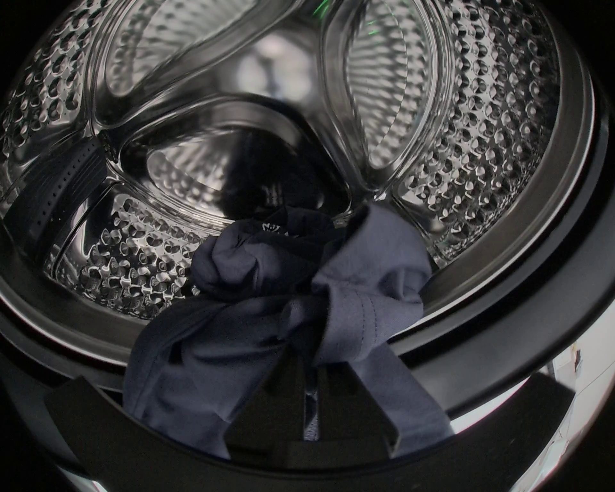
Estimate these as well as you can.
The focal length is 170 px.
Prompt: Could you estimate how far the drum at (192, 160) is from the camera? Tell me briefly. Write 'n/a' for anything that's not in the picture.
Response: Roughly 19.0 centimeters.

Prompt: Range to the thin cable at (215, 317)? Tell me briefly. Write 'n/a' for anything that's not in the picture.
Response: n/a

